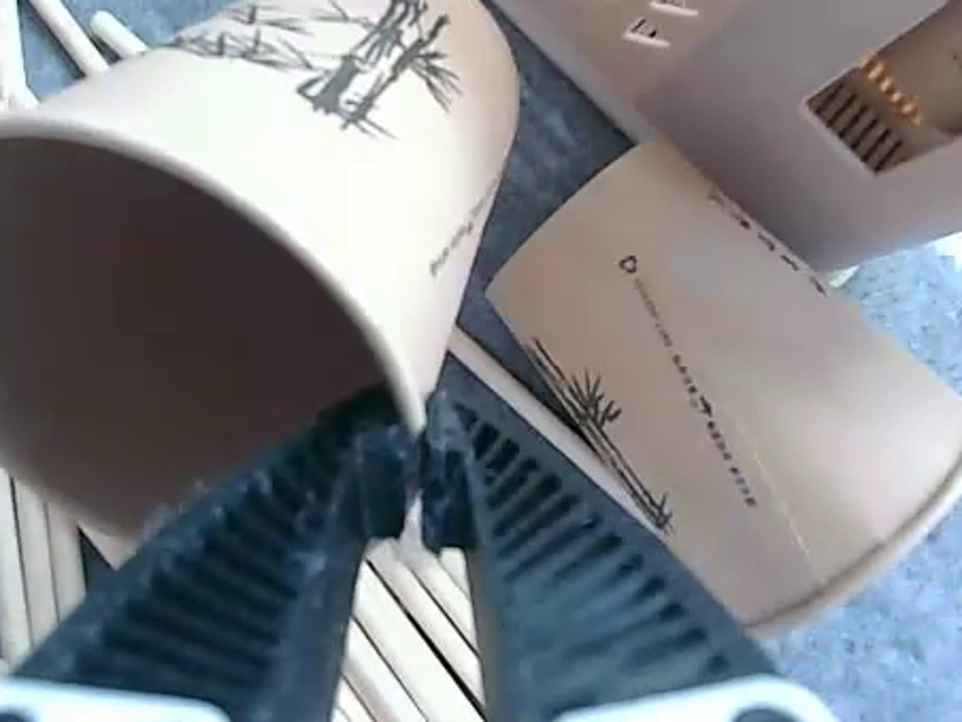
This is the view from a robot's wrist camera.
(1) What length does the paper cup near (775, 437) have, in mm? Just the number.
Solution: 87
(2) What's the range from the camera to the paper cup near (775, 437), in mm? Just the number.
Solution: 177
(3) Find the true width of the paper cup near (775, 437). In mm, please. Just the number.
Solution: 58
